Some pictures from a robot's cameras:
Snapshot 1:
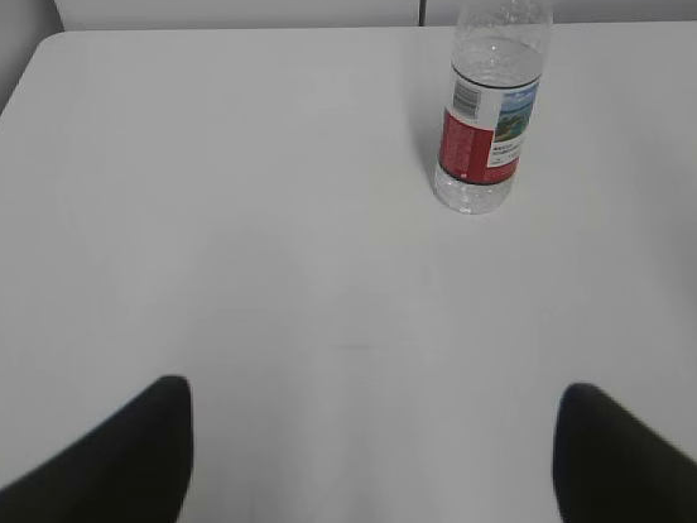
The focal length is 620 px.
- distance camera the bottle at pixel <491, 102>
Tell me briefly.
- Its depth is about 41.2 cm.
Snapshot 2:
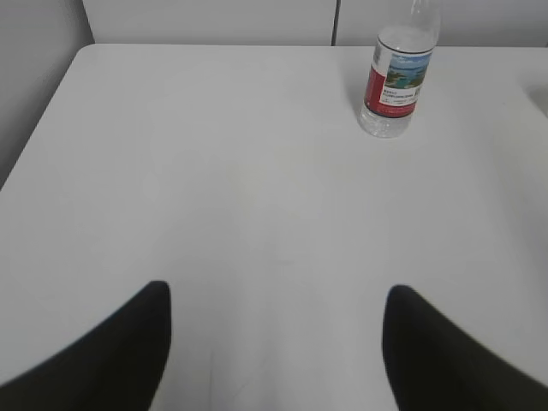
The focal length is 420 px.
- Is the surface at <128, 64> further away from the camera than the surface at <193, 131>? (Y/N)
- Y.
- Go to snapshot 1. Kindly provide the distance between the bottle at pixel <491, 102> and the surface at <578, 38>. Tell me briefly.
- It's about 35.5 cm.
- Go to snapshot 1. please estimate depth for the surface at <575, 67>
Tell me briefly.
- It's roughly 65.0 cm from the lens.
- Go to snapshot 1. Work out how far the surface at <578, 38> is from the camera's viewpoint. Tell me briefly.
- Its depth is about 69.1 cm.
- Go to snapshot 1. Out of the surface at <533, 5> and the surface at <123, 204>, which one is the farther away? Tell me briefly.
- I'd go with the surface at <123, 204>.
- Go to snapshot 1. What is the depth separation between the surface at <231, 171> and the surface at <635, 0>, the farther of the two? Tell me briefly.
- Estimated 17.5 cm.
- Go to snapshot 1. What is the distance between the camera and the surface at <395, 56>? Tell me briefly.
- Depth: 67.2 cm.
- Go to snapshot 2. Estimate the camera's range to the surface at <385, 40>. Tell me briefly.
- Roughly 47.9 cm from the viewpoint.
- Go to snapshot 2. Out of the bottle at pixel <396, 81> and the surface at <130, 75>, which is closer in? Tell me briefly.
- It looks like the bottle at pixel <396, 81> is nearer.
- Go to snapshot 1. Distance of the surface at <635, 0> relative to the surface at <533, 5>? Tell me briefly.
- approx 42.3 cm
